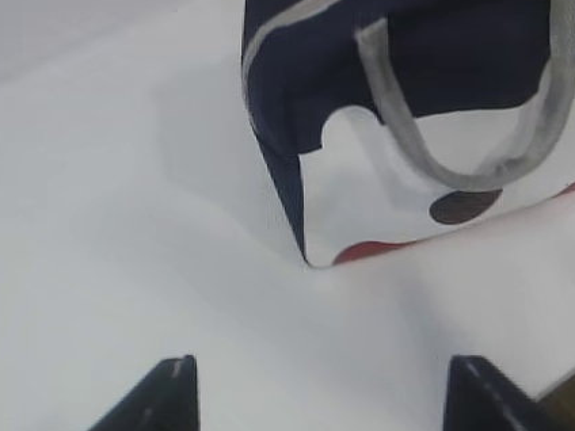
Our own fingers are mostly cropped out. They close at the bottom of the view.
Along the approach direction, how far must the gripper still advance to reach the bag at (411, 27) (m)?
0.293m
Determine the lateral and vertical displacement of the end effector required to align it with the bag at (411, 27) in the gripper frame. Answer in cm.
Right by 5.4cm and up by 4.6cm
